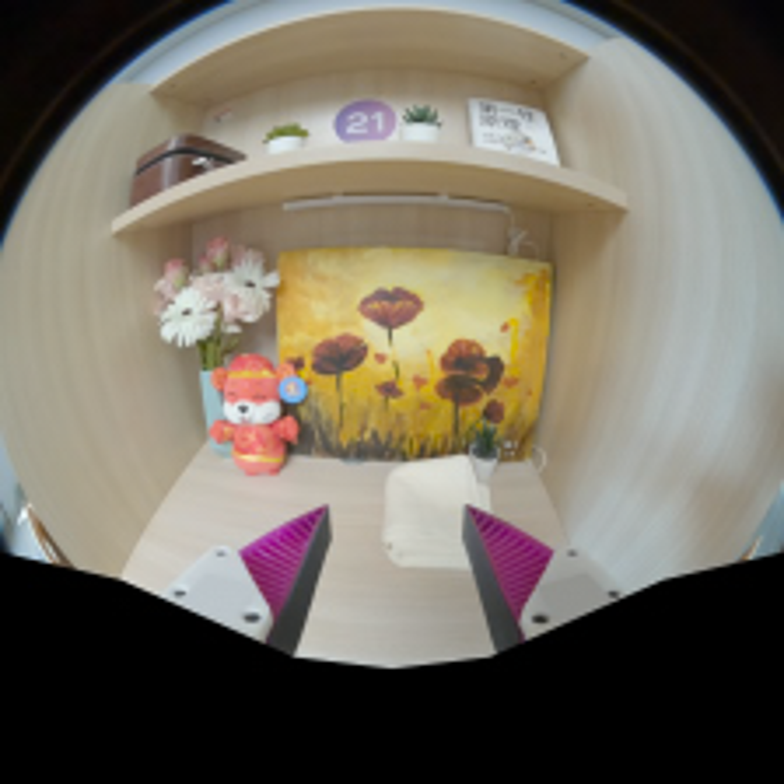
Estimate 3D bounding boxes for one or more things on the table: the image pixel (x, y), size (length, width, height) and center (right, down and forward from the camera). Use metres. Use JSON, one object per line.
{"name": "white cloth", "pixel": [425, 502], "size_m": [0.170, 0.163, 0.063], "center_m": [0.077, 0.184, 0.435]}

